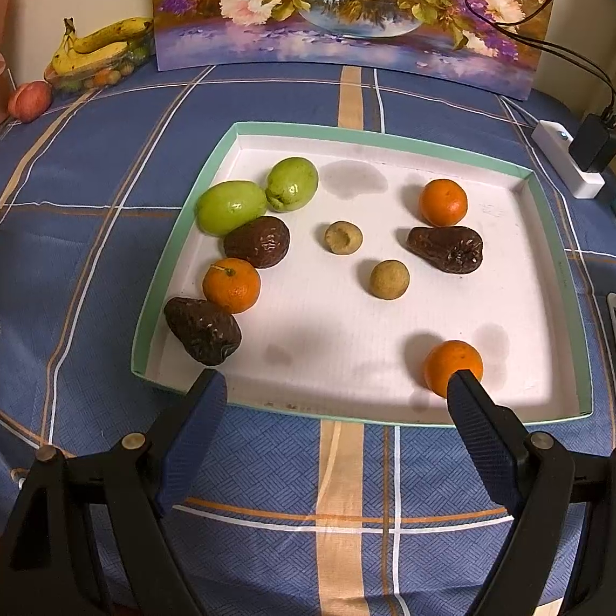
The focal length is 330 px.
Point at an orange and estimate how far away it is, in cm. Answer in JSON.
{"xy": [232, 285], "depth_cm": 19.0}
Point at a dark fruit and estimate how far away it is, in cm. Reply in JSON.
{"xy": [258, 241], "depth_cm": 20.6}
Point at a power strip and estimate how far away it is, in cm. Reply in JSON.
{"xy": [566, 161], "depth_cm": 31.0}
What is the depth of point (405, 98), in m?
0.353
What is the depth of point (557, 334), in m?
0.215
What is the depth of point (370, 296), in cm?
22.2
